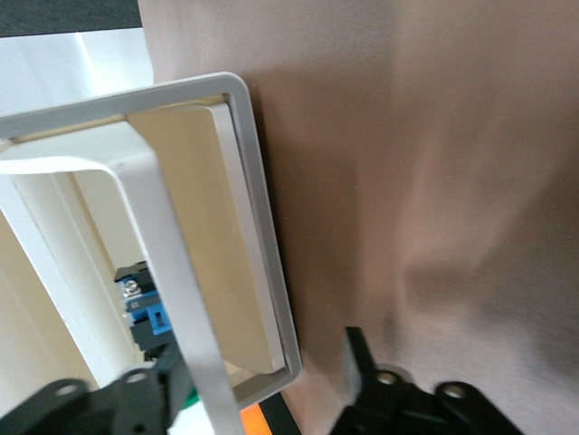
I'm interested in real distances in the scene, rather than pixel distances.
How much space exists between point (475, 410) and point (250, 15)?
0.235 metres

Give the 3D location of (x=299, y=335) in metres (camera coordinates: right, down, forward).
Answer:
(0.007, 0.104, 0.319)

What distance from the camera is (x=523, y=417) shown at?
0.398 feet

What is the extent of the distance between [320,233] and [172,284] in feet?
0.413

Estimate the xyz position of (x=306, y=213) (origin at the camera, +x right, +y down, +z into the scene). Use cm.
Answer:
(0.9, -0.5, 23.2)

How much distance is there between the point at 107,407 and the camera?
0.342 ft

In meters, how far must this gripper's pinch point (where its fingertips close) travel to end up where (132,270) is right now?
0.082

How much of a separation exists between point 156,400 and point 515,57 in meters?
0.133

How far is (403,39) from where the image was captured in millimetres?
121

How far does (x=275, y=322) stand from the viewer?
1.037 feet

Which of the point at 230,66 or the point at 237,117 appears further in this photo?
the point at 230,66

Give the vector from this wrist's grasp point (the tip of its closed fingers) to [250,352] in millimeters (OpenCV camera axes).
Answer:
(-31, 67, 181)

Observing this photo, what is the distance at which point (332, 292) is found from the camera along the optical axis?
23.1 cm

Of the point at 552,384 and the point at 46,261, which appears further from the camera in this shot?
the point at 46,261

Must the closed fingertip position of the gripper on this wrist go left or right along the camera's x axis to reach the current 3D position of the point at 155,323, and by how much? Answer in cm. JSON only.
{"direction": "left", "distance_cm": 5.7}

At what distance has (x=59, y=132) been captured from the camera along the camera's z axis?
0.643 ft

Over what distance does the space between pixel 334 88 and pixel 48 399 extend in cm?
15.8

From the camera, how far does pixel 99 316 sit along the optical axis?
0.851ft

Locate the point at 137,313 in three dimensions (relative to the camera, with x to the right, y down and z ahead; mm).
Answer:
(-76, 45, 170)

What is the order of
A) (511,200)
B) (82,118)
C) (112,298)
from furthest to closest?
(112,298)
(82,118)
(511,200)

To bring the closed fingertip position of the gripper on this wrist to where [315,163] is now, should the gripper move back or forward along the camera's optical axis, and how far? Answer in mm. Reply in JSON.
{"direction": "forward", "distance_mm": 38}

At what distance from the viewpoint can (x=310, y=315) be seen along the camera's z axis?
28.0cm

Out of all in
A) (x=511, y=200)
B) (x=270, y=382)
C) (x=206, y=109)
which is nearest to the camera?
(x=511, y=200)

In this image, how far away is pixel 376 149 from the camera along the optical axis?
0.150 metres

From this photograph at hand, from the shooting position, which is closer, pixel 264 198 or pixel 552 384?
pixel 552 384

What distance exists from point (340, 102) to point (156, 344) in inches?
5.85

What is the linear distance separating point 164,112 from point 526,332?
0.227 m
